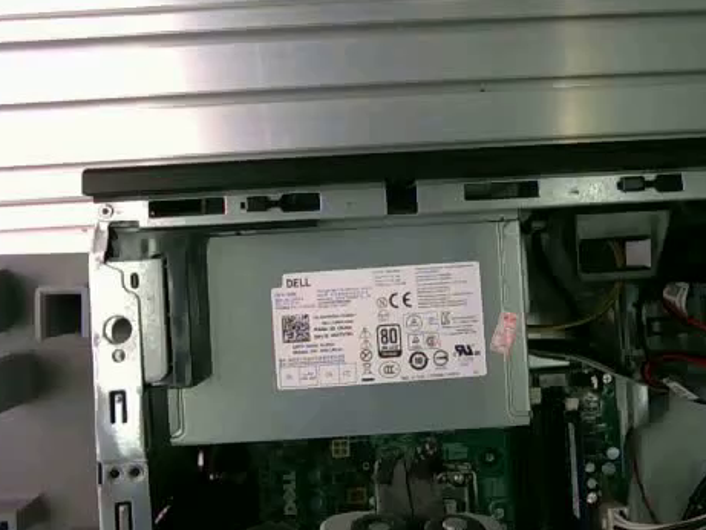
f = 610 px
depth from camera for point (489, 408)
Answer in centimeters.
Around 22.3 centimeters.

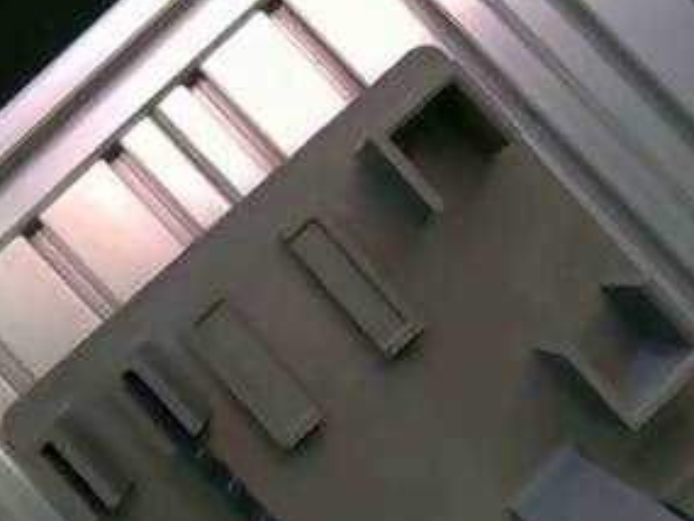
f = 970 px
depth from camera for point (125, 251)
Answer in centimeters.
Around 34.5 centimeters.

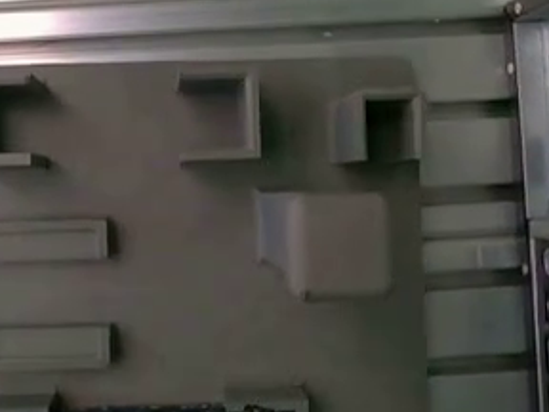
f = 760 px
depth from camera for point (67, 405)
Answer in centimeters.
Around 33.6 centimeters.

